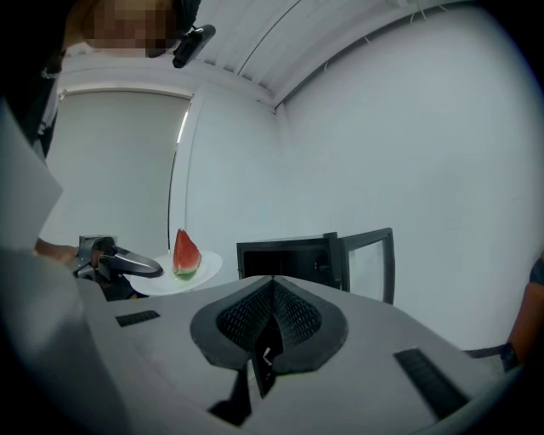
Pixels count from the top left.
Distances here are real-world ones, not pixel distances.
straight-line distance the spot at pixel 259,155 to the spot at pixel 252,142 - 17.1 cm
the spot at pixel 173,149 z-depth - 87.6 cm
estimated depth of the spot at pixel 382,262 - 43.8 cm
